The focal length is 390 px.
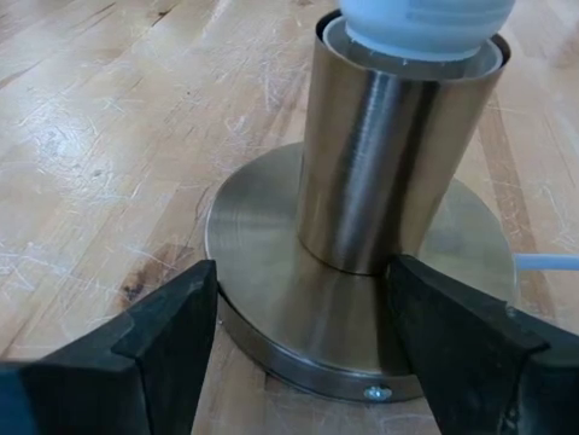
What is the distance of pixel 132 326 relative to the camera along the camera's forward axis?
67 mm

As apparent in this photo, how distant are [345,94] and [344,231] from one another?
0.034 meters

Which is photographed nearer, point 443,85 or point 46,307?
point 443,85

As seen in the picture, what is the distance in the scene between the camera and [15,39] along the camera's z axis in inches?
9.66

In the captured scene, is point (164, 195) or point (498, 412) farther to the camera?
point (164, 195)

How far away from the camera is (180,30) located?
26.1cm

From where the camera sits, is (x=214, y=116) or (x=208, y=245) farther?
(x=214, y=116)

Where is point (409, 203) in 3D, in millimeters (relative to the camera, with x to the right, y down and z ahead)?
(28, -3, 93)

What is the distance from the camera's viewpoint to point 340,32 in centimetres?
8.2

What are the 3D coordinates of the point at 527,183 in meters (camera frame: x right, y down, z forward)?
(0.099, -0.014, 0.170)

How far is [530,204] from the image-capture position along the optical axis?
16.0cm

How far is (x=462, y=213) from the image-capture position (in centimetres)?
13.4

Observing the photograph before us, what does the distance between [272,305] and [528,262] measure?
0.095m

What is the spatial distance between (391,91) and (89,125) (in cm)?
15.7

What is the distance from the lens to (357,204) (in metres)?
0.093

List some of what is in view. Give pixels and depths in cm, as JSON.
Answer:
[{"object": "disc", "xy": [282, 338], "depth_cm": 9.5}]

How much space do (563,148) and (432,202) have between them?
135 millimetres

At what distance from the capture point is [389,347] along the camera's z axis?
97 millimetres
